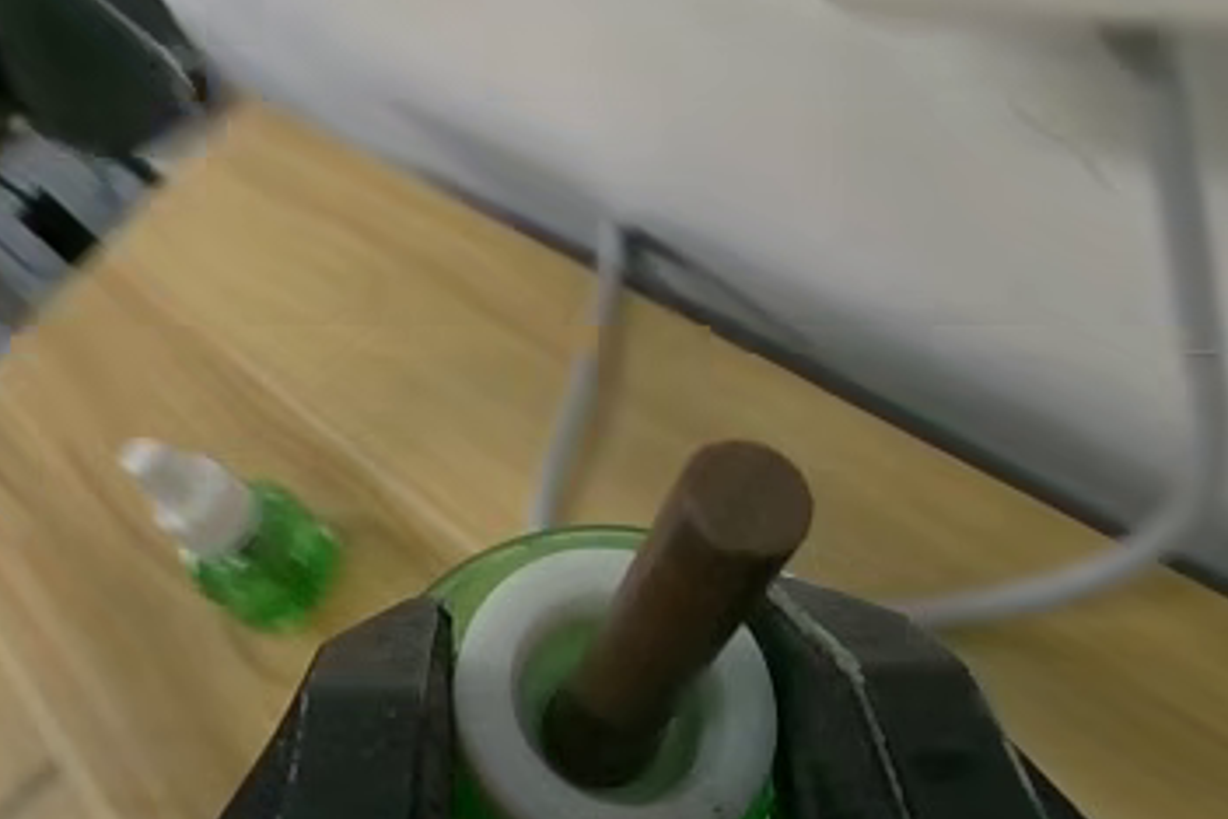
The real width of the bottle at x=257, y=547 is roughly 3.5 cm.
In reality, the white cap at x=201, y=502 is 2.7 cm wide.
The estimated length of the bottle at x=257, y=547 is 7.9 cm.
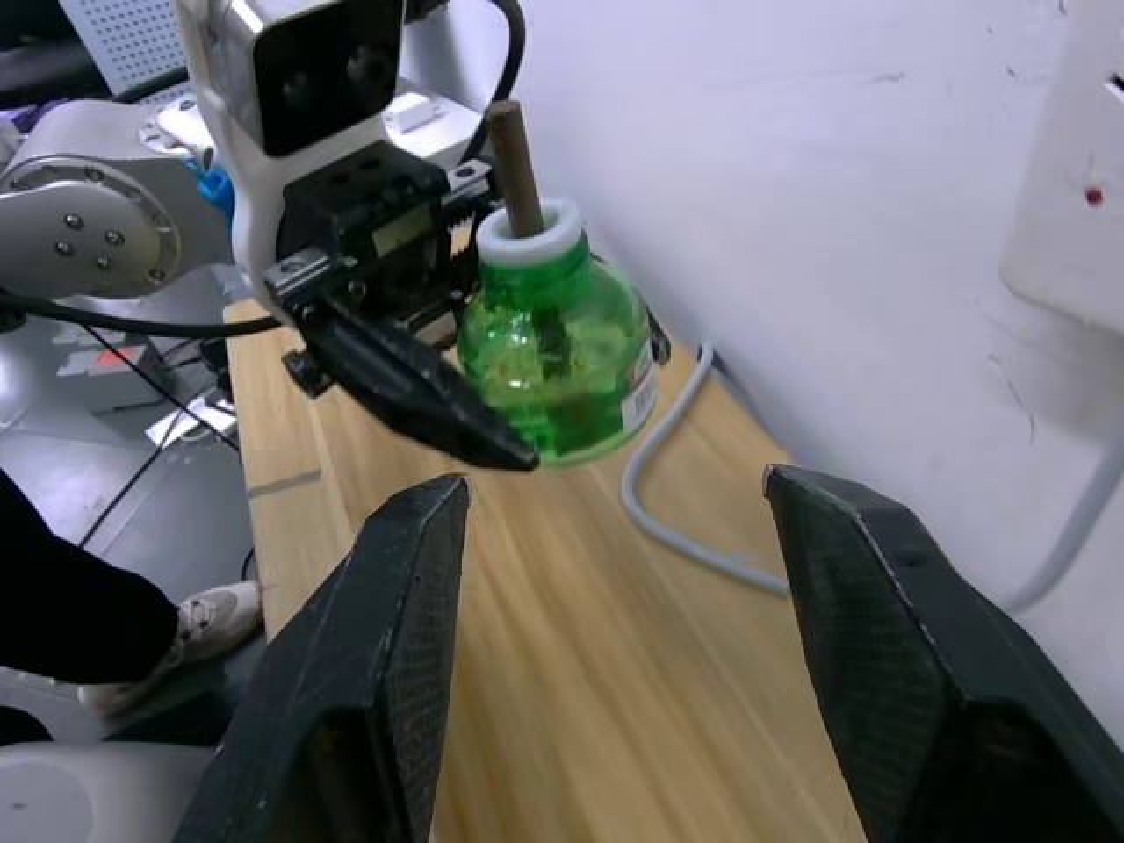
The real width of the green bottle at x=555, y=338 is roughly 4.2 cm.
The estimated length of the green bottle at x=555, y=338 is 5.9 cm.
